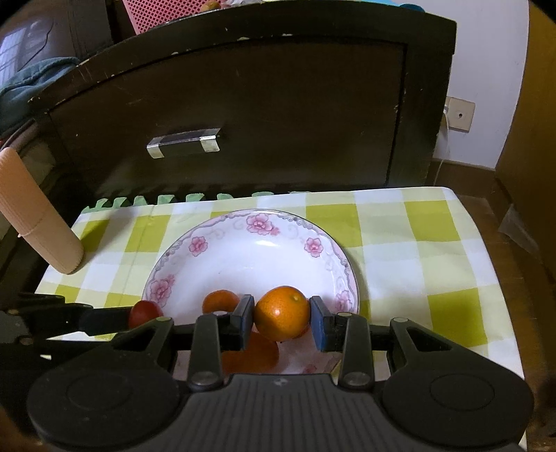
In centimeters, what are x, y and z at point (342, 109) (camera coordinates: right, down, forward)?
(5.9, -12.4, 21.5)

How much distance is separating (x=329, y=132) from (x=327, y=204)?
7.8cm

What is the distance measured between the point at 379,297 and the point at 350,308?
0.156ft

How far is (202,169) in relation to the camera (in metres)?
0.29

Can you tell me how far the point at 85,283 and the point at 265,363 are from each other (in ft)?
0.83

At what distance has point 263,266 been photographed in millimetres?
236

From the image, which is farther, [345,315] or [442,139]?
[442,139]

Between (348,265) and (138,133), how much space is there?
0.893 ft

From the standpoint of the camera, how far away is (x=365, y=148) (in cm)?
24.5

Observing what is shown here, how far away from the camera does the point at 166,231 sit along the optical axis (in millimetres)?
289

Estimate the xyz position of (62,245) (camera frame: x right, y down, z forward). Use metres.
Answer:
(-0.271, 0.005, 0.237)

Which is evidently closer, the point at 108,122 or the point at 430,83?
the point at 430,83

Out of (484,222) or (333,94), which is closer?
(333,94)

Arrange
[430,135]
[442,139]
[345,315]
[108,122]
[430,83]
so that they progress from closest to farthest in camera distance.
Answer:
[345,315] < [430,83] < [430,135] < [108,122] < [442,139]

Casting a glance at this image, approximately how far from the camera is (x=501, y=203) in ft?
1.84

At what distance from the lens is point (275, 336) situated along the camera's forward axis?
0.13 m

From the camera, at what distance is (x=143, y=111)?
0.23 meters

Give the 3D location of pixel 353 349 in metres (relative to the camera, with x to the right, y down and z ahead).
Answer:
(0.022, 0.033, 0.071)

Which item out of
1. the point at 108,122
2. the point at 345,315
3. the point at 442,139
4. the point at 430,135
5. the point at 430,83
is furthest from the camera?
the point at 442,139

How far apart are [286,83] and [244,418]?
0.24m

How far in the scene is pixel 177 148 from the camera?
251 mm

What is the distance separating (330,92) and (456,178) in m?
0.66

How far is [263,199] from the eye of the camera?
0.30 metres
